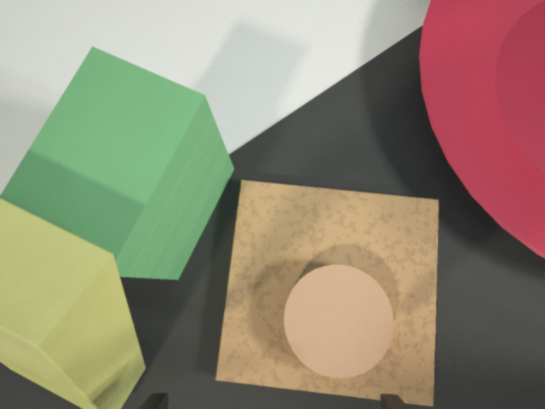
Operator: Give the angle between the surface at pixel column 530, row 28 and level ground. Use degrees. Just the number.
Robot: 0
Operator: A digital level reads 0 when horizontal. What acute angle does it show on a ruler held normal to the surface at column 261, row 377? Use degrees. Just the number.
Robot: 90
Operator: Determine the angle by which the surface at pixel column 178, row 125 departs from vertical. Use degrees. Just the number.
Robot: 90
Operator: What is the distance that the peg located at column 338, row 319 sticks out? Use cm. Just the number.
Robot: 1.4
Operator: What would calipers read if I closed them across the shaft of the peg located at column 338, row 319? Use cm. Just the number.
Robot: 4.8
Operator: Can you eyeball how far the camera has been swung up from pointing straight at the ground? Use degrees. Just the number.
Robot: 12
